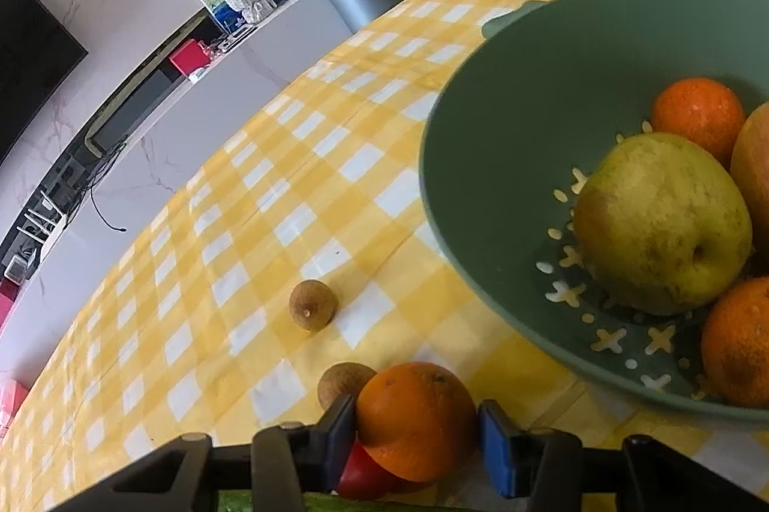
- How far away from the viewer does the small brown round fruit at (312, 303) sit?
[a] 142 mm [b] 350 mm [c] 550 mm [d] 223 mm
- [d] 223 mm
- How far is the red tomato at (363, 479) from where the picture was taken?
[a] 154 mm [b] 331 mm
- [a] 154 mm
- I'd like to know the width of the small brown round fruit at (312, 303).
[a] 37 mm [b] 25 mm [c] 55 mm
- [b] 25 mm
